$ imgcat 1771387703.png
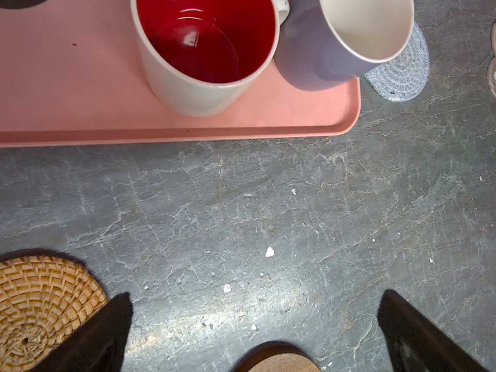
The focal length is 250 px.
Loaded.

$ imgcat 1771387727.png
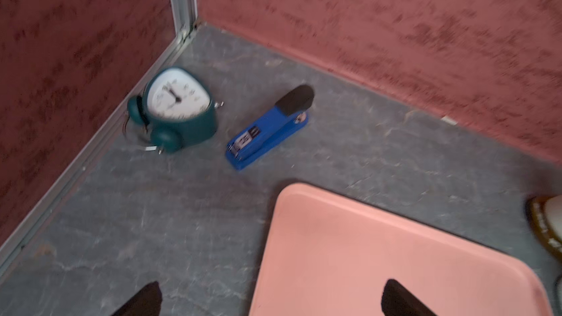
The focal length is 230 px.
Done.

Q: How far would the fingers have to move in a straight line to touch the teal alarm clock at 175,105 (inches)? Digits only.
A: 9.7
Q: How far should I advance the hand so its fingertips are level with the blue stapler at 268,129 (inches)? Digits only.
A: 8.8
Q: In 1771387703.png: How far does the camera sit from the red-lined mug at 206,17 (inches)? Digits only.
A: 8.2
